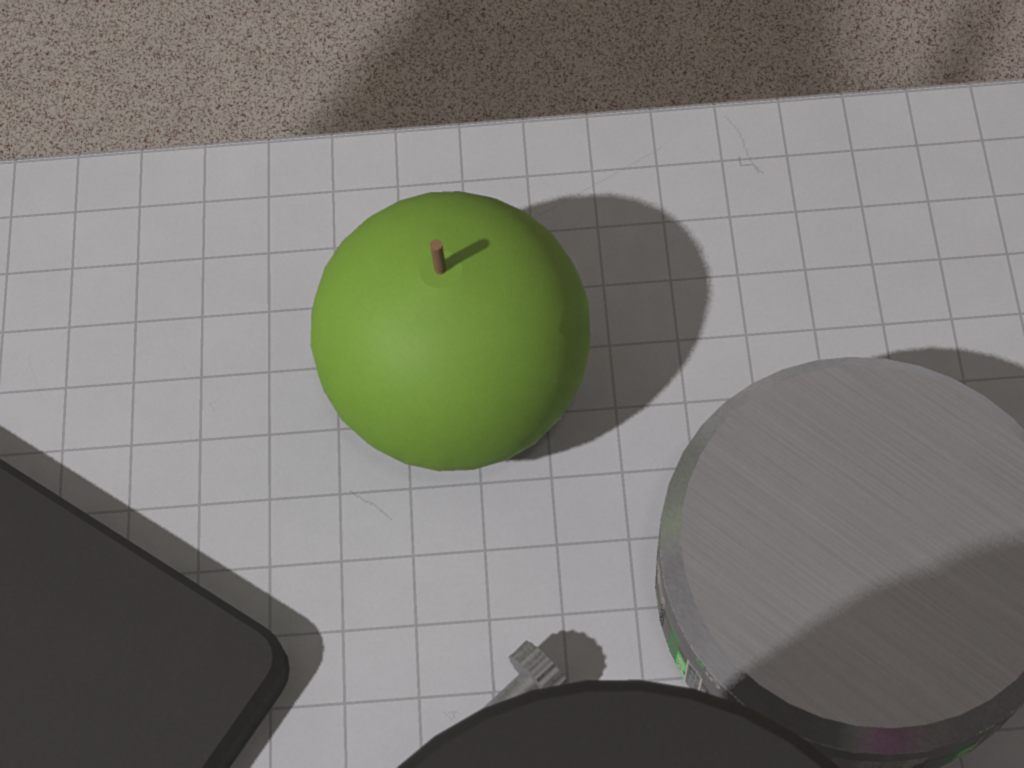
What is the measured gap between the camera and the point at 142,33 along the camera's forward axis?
1.61 metres

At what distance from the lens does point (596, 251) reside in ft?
1.32

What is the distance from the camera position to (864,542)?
13.08 inches

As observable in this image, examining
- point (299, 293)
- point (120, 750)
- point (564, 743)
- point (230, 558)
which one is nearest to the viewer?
point (564, 743)

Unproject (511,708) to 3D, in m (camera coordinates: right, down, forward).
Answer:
(0.000, 0.041, 0.209)

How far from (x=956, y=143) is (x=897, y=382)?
93 millimetres

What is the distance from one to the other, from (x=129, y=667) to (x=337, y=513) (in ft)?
0.19

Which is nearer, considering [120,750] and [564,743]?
[564,743]

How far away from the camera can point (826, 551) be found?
33.2cm

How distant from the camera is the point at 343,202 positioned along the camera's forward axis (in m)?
0.41

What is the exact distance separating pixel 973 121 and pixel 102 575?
0.780 feet

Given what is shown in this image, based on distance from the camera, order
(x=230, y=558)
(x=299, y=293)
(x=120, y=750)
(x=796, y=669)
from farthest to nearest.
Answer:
(x=299, y=293)
(x=230, y=558)
(x=120, y=750)
(x=796, y=669)

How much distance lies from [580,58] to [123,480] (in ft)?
4.08

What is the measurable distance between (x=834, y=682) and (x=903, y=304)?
11.0 centimetres

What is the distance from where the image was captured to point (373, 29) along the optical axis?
1.60m

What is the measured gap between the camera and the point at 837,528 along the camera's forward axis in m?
0.33

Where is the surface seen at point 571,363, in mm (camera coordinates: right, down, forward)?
(13, -4, 349)

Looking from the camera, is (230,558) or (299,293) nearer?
(230,558)

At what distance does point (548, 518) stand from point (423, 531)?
0.03 metres

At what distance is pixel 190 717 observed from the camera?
0.35m

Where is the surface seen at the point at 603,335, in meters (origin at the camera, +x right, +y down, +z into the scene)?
(0.022, -0.012, 0.393)

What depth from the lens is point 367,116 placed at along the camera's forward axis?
1.55 m
